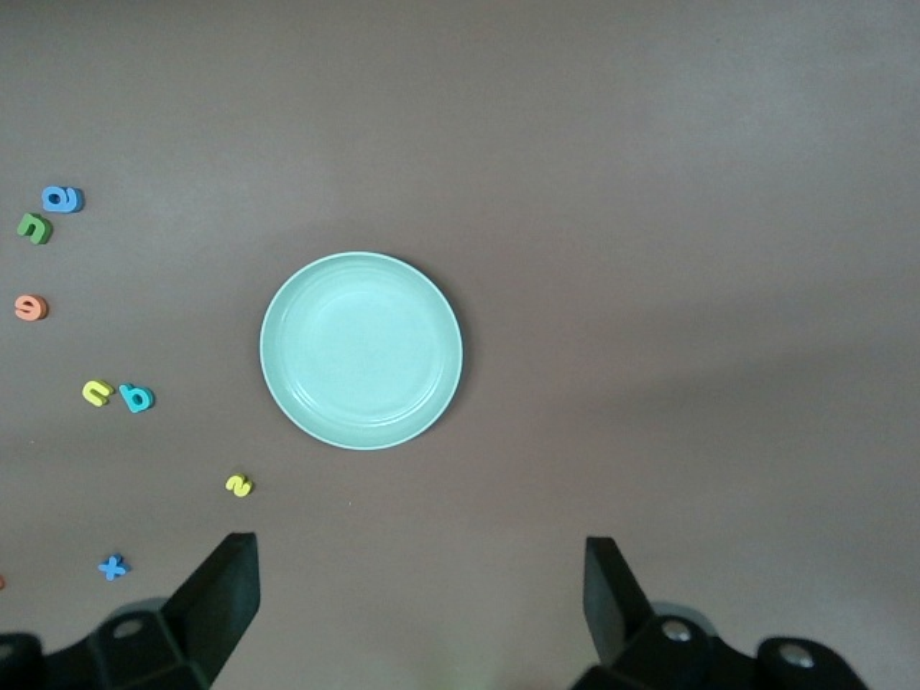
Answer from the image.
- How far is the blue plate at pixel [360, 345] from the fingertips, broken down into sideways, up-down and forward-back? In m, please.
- 0.090 metres left / 0.015 metres up / 0.406 metres forward
